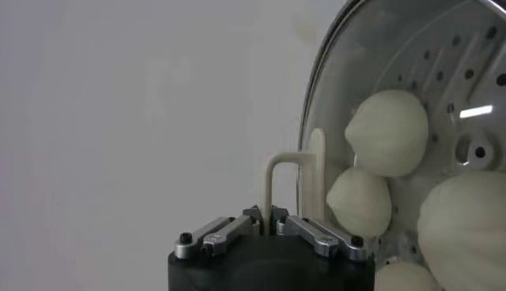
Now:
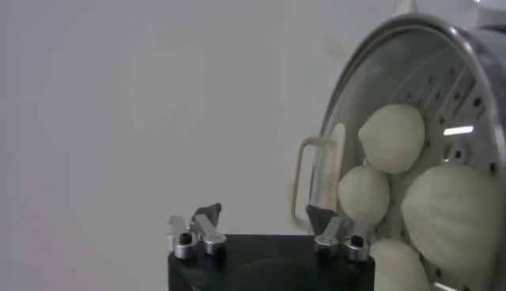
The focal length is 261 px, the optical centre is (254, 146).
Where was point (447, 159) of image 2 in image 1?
[465, 161]
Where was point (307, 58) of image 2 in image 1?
[274, 44]
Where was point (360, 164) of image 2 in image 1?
[351, 166]
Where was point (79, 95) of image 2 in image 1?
[15, 126]
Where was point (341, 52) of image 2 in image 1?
[310, 32]
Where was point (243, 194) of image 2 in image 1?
[225, 209]
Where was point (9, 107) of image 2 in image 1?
out of view
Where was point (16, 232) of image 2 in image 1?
out of view
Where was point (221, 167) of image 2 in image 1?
[196, 183]
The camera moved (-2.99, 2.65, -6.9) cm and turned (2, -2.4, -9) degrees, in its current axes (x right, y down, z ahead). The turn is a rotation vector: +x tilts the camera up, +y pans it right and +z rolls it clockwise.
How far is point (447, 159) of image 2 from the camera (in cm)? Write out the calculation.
Match in image 1: (465, 161)
Lens distortion: small
With the camera's turn undone = (465, 161) rotated by (-2, 2.4, 9) degrees = (479, 206)
Shift in y = 206 - 159 = 47 px
Pixels from centre = 206 - 146 = 60 px
Depth = (focal length * move down - pixels from centre * move ahead) / shift = (261 * 2.65 - 60 * (-6.9)) / 47 = (691.65 - (-414)) / 47 = 1105.65 / 47 = 23.5 cm
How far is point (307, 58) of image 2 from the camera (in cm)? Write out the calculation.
Match in image 1: (274, 44)
Lens distortion: small
With the camera's turn undone = (274, 44) rotated by (-2, 2.4, 9) degrees = (300, 59)
Shift in x = 300 - 307 = -7 px, too small to triangulate
Depth ≈ 58.7 cm
